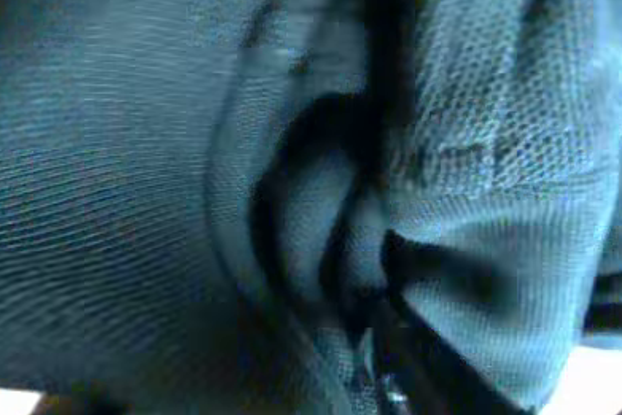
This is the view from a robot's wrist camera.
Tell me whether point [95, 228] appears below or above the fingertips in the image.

In the image, point [95, 228] is above the fingertips.

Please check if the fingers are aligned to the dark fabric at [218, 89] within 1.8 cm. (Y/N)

N

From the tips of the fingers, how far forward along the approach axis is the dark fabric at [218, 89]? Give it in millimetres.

Looks like 17 mm.

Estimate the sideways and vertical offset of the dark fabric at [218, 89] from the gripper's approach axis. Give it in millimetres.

Go 12 mm to the left and 38 mm up.

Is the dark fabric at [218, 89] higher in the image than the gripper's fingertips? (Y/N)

Y.

